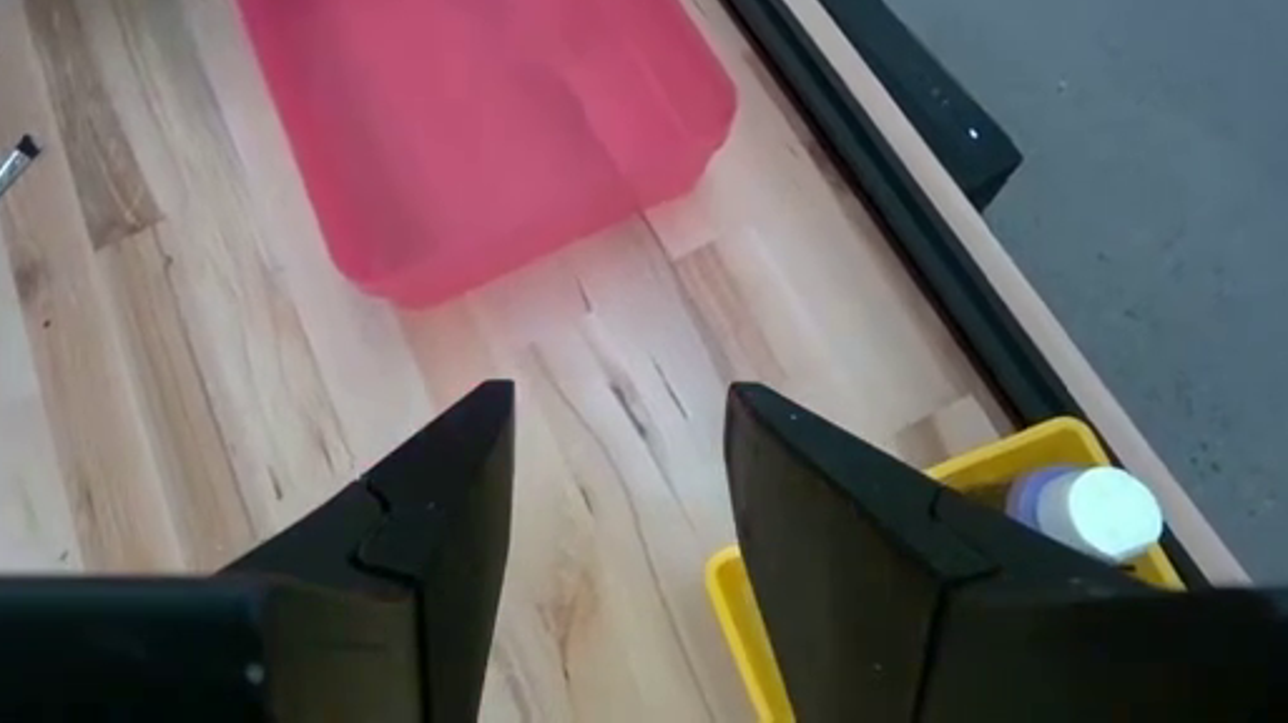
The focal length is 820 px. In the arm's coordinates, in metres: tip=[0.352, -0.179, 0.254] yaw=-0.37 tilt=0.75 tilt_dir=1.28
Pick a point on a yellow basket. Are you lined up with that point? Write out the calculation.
Yellow basket: pixel (1000, 445)
Where the gripper would land if lowered vertically: (617, 551)
Gap right in the picture ≈ 0.143 m
Gap up in the picture ≈ 0.033 m
Picture right, in the arm's axes = (cos(yaw), sin(yaw)) = (cos(-0.37), sin(-0.37)) = (0.932, -0.362)
Picture up, in the arm's axes = (-sin(yaw), cos(yaw)) = (0.362, 0.932)
Move = gap right · picture right + gap up · picture up = 0.143 · (0.932, -0.362) + 0.033 · (0.362, 0.932) = (0.145, -0.021) m
Goal = tip + move = (0.352, -0.179) + (0.145, -0.021) = (0.497, -0.200) m
Distance to move = √(0.145² + (-0.021)²) = 0.147 m
Lined up (within 0.02 m)? 0.147 ≥ 0.02, so no
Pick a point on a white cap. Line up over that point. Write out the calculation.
White cap: pixel (1098, 510)
Where the gripper would land if lowered vertically: (617, 551)
Gap right in the picture ≈ 0.148 m
Gap up in the picture ≈ 0.005 m
Picture right, in the arm's axes = (cos(yaw), sin(yaw)) = (cos(-0.37), sin(-0.37)) = (0.932, -0.362)
Picture up, in the arm's axes = (-sin(yaw), cos(yaw)) = (0.362, 0.932)
Move = gap right · picture right + gap up · picture up = 0.148 · (0.932, -0.362) + 0.005 · (0.362, 0.932) = (0.140, -0.049) m
Goal = tip + move = (0.352, -0.179) + (0.140, -0.049) = (0.492, -0.228) m
Distance to move = √(0.140² + (-0.049)²) = 0.148 m
Lined up to begin with (within 0.02 m)? 0.148 ≥ 0.02, so no
